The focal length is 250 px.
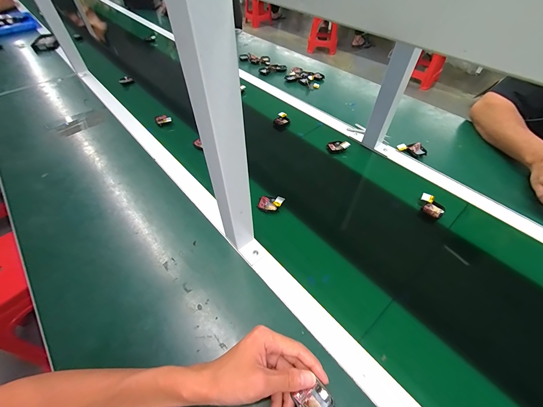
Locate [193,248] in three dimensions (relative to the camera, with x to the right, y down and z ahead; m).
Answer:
(-0.144, 0.083, 0.456)

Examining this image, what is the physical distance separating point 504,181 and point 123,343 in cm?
84.0

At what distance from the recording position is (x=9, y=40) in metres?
1.07

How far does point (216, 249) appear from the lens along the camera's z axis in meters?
0.45

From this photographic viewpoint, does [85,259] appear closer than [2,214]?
Yes

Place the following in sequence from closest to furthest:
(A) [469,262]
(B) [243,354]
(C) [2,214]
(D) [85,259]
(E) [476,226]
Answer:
(B) [243,354], (D) [85,259], (E) [476,226], (A) [469,262], (C) [2,214]

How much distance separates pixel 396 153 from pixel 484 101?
0.32m

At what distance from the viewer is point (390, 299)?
0.40 m

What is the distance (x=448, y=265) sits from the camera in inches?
24.39

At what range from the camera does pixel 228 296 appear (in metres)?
0.40

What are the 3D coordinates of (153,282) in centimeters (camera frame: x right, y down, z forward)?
(-19.9, 13.4, 41.5)

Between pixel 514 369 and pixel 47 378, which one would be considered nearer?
pixel 47 378

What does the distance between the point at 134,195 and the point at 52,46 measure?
3.325 ft

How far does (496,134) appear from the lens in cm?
64.3

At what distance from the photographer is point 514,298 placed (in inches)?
20.01

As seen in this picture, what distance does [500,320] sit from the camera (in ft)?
1.69

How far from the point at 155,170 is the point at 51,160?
0.848 ft

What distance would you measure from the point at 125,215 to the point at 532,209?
85.4 centimetres

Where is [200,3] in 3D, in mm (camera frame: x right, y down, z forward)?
(-52, -148, 182)

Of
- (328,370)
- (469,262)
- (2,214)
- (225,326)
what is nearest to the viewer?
(328,370)

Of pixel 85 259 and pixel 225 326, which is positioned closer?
pixel 225 326

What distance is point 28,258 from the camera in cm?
43.1

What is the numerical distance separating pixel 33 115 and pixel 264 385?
3.056ft
